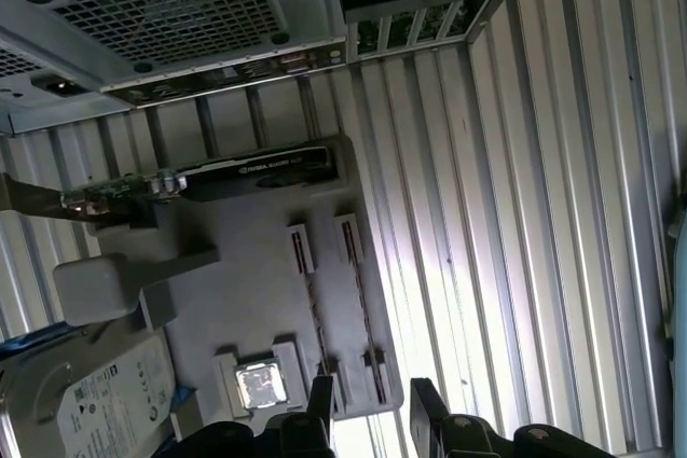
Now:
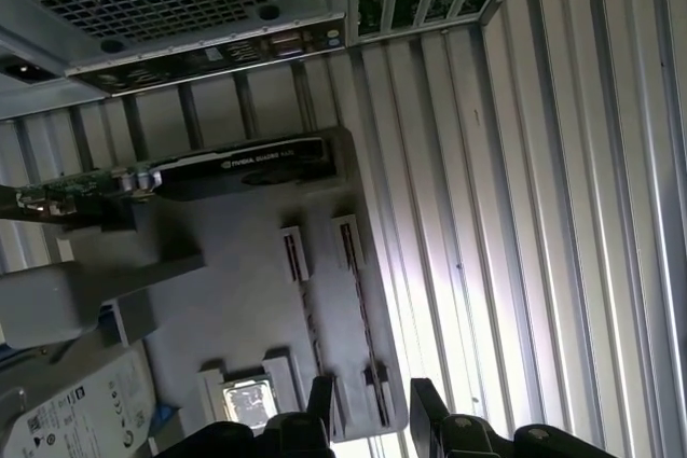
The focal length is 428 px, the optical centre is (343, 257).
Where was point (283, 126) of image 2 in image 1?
[290, 134]
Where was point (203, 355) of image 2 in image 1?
[217, 340]
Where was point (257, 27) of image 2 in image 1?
[269, 50]
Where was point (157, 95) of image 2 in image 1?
[177, 106]
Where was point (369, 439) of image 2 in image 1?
[368, 417]
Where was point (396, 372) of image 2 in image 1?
[392, 356]
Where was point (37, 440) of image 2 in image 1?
[81, 408]
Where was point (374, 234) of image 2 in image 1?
[372, 231]
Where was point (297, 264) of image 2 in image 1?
[303, 258]
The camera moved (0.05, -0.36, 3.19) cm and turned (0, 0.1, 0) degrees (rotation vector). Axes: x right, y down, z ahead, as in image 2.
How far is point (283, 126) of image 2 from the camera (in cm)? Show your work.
In image 1: (290, 134)
Lens distortion: small
Without the rotation = (290, 134) rotated by (0, -0.1, 0) degrees = (289, 134)
Parallax in y = 134 - 126 = 8 px, too small to triangulate
Depth ≈ 28.2 cm
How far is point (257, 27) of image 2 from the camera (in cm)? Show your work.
In image 1: (269, 50)
Lens distortion: small
Without the rotation = (269, 50) rotated by (0, -0.1, 0) degrees = (268, 50)
Parallax in y = 50 - 27 = 23 px
Pixels from centre = 50 - 257 = -207 px
Depth = (focal length * move down - pixels from centre * move ahead) / parallax = (428 * (-0.36) - (-207) * 3.19) / 23 = (-154.08 - (-660.33)) / 23 = 506.25 / 23 = 22.0 cm
